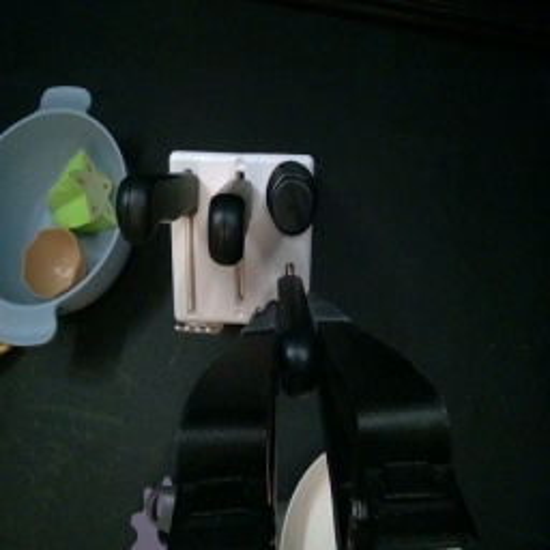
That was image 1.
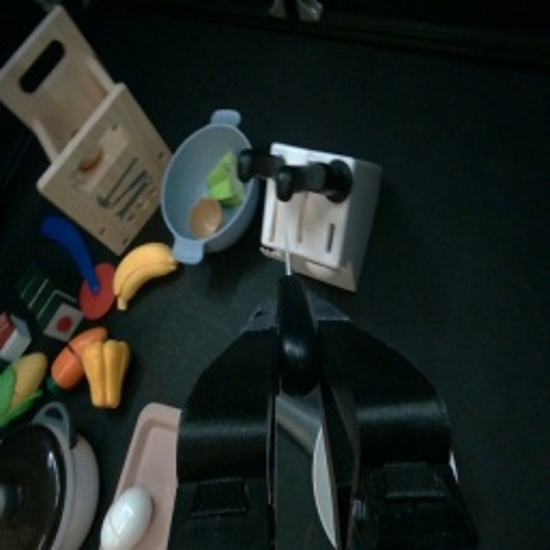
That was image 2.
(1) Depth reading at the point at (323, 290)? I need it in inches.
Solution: It's about 14.8 inches away.
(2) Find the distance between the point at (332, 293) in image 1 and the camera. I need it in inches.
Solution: I'd estimate 11.1 inches.
